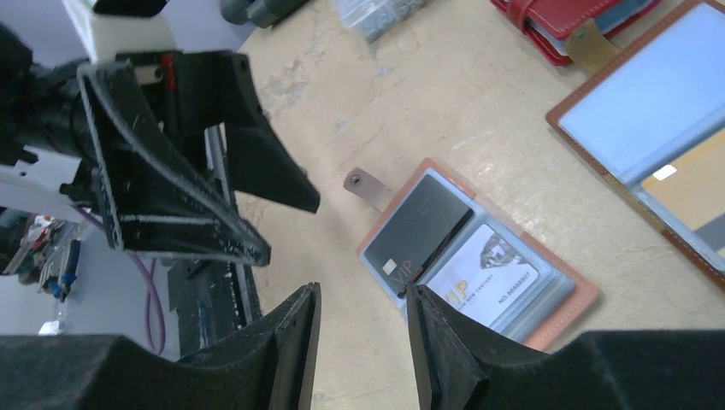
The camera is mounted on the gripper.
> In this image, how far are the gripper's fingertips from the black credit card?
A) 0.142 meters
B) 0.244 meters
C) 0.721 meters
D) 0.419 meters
A
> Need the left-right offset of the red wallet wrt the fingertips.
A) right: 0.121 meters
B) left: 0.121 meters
A
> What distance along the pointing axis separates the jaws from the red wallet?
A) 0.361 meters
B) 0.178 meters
B
